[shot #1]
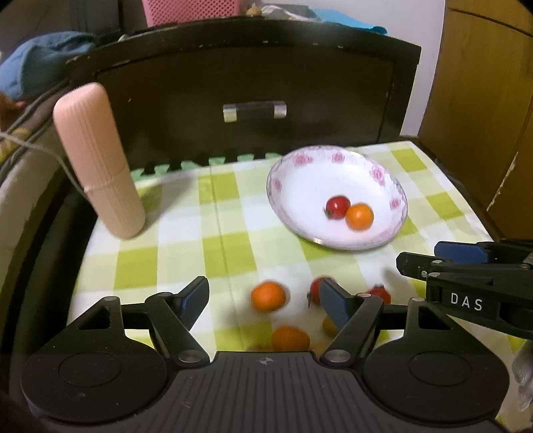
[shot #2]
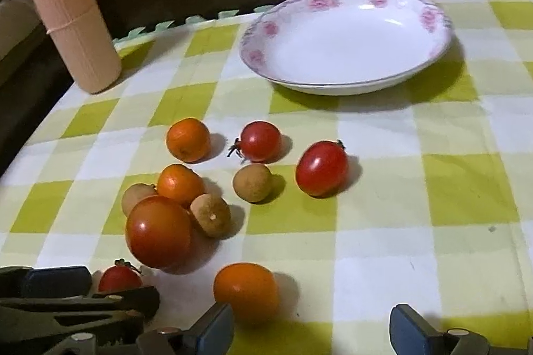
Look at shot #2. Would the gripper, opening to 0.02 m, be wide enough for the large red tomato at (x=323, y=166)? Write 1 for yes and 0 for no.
0
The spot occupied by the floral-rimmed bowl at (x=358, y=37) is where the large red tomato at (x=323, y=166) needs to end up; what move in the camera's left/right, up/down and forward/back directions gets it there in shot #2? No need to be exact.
right by 0.04 m, up by 0.14 m, forward by 0.11 m
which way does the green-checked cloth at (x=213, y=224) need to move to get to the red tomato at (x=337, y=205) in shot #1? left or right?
right
